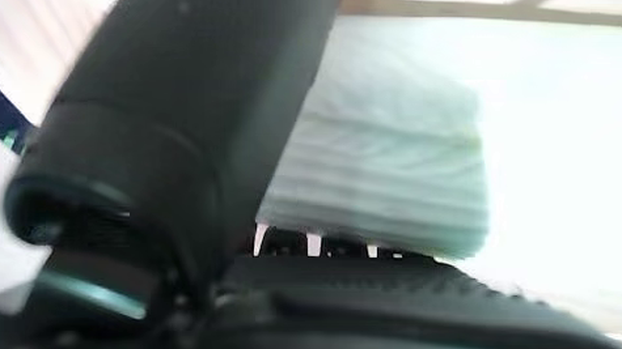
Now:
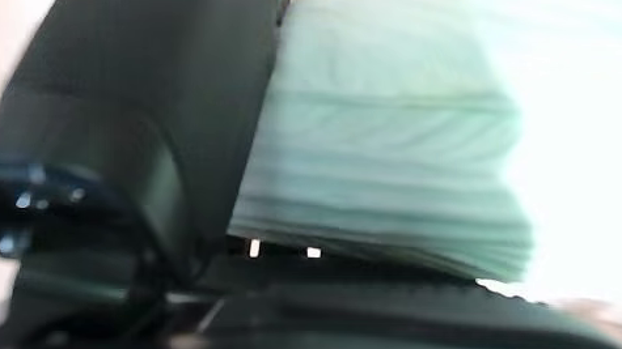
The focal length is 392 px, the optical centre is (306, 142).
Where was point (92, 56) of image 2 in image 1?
moved
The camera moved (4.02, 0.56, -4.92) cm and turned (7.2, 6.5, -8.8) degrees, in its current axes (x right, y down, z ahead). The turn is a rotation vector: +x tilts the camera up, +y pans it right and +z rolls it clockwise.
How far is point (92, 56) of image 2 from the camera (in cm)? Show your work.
Match in image 1: it moved, so can't triangulate
Estimated depth ≈ 5.4 cm
